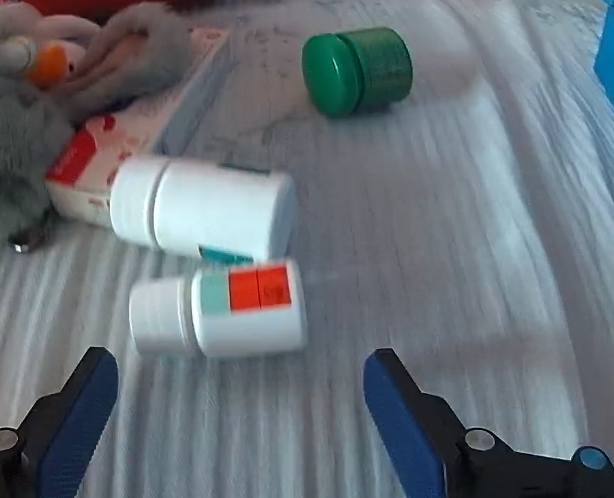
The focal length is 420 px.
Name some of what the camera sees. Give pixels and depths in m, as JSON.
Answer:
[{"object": "small bottle", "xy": [221, 315], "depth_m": 0.111}]

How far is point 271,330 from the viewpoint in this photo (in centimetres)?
11.3

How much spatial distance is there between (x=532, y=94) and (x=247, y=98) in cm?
17.7

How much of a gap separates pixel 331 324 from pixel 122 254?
0.264 feet

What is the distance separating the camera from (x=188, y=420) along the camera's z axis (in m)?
0.116

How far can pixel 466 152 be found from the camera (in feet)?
0.622

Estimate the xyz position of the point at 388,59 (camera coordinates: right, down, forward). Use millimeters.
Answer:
(40, -86, 178)

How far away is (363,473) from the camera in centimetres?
11.0

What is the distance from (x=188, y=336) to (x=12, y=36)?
13.0 centimetres

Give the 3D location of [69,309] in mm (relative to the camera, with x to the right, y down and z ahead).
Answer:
(-84, 22, 133)

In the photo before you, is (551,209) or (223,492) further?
(551,209)

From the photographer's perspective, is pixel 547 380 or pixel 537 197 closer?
pixel 547 380

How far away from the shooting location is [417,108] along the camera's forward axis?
20.8 centimetres

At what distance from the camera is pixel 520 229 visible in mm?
164

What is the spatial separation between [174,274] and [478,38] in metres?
0.269

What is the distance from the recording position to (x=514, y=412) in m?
0.121

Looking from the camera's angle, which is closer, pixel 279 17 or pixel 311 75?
pixel 311 75

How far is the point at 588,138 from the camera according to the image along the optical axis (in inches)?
8.23
